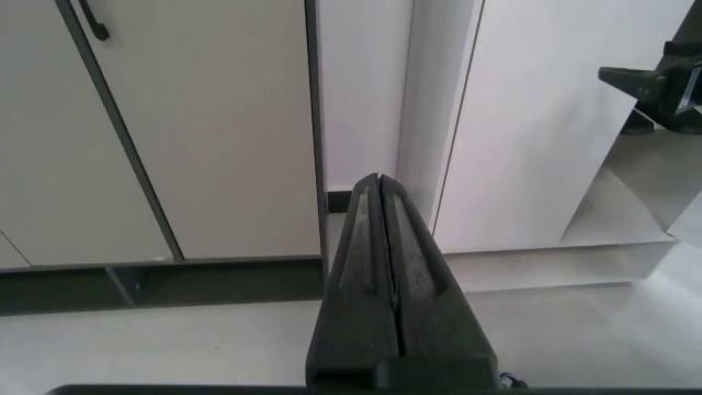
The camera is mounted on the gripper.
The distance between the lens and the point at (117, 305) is 60.7 centimetres.
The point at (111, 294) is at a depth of 60.5 centimetres.
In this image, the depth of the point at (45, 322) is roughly 59.9 centimetres.
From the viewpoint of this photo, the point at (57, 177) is 44.2 centimetres away.
